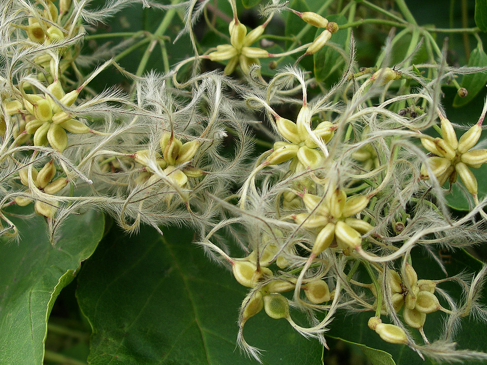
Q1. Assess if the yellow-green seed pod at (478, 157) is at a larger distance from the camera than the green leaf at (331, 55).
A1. No

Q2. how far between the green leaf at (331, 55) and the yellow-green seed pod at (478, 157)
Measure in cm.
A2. Straight line: 4.0 centimetres.

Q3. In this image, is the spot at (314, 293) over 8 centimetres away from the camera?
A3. Yes

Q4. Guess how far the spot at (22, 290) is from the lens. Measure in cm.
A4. Roughly 14.5 centimetres.

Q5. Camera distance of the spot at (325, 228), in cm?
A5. 11.2 centimetres from the camera.

